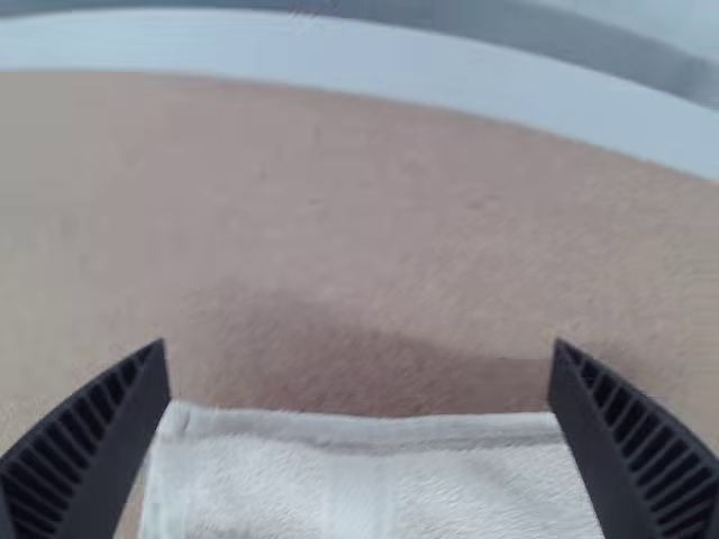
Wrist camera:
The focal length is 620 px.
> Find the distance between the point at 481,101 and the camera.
314 millimeters
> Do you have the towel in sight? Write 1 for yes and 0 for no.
1
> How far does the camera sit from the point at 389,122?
303 millimeters
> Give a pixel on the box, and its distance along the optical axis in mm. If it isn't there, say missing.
missing
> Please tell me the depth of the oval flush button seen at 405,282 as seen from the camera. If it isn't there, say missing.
missing
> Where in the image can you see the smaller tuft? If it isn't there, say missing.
missing
